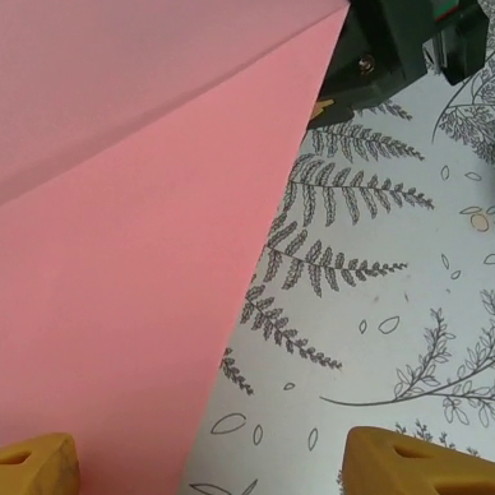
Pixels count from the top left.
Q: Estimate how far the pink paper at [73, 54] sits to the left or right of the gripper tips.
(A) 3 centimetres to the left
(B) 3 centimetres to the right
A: A
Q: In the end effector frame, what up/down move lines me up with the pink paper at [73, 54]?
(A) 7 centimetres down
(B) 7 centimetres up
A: B
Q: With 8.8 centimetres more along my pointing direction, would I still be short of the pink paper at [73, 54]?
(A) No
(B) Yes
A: A
